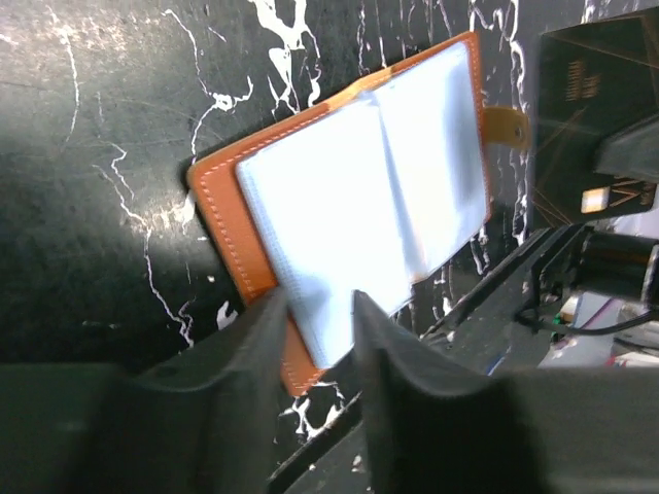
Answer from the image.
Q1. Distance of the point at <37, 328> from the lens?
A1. Depth: 103 mm.

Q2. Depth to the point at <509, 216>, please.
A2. Roughly 285 mm from the viewpoint.

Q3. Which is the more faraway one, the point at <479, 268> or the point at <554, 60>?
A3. Looks like the point at <479, 268>.

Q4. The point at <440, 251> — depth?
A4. 206 mm.

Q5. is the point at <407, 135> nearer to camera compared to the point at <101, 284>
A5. Nope.

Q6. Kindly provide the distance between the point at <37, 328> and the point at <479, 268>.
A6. Around 243 mm, point to point.

